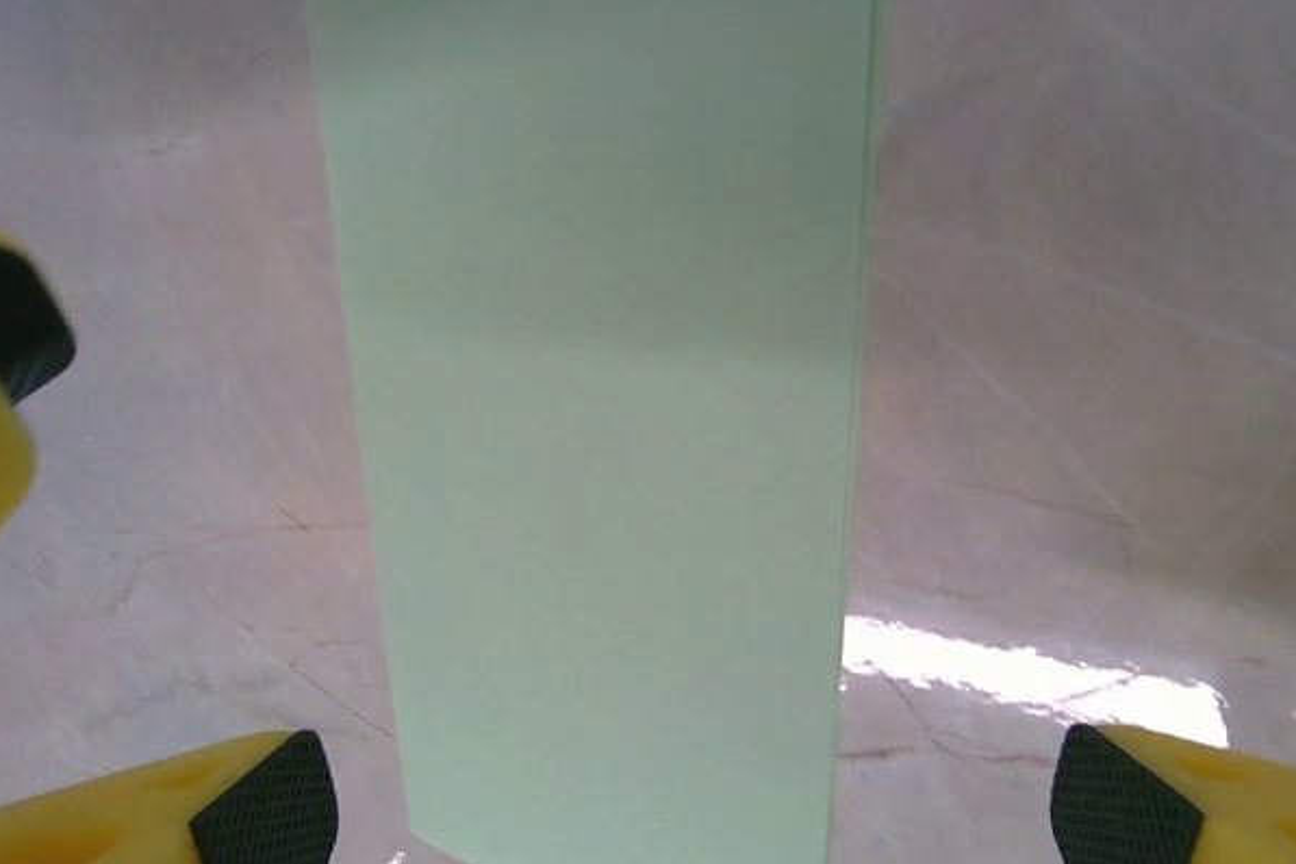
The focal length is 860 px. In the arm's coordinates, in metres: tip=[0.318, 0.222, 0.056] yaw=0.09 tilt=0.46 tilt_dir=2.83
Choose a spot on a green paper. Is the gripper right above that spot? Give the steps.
Green paper: at (598, 148)
Where the gripper would land: (814, 598)
Offset right in the picture ≈ -0.035 m
Offset up in the picture ≈ 0.067 m
Picture right, in the arm's axes = (cos(yaw), sin(yaw)) = (cos(0.09), sin(0.09)) = (0.996, 0.090)
Picture up, in the arm's axes = (-sin(yaw), cos(yaw)) = (-0.090, 0.996)
Move = offset right × picture right + offset up × picture up = -0.035 × (0.996, 0.090) + 0.067 × (-0.090, 0.996) = (-0.041, 0.064) m
Target = tip + move = (0.318, 0.222) + (-0.041, 0.064) = (0.277, 0.286) m
Distance to move = √((-0.041)² + 0.064²) = 0.076 m
Lined up (within 0.02 m)? 0.076 ≥ 0.02, so no
